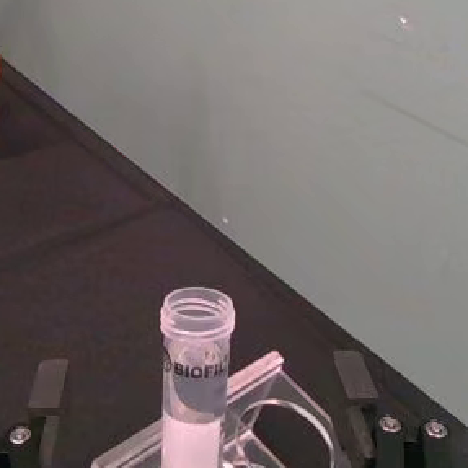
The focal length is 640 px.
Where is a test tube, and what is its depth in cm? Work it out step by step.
Position in the image: (198, 315)
Edge pixels: (163, 397), (225, 397)
Apparent size = 225 - 163 = 62 px
Actual size ≈ 1.5 cm
Distance from the camera = focal length * actual size / apparent size = 640 * 1.5 / 62 = 15.5 cm
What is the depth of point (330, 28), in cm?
70.2
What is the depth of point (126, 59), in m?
0.950
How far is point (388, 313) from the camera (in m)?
0.743
